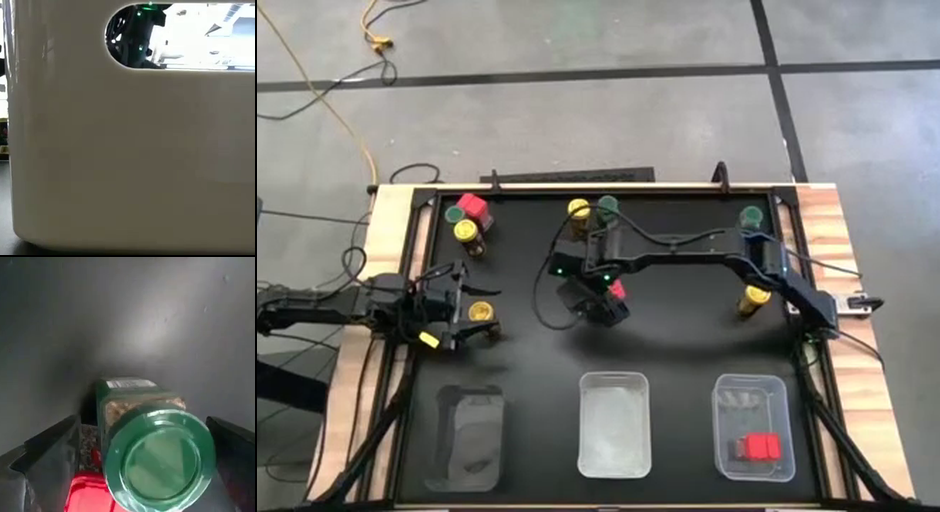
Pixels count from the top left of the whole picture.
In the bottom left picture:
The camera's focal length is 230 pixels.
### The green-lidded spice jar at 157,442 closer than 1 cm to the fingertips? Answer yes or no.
No.

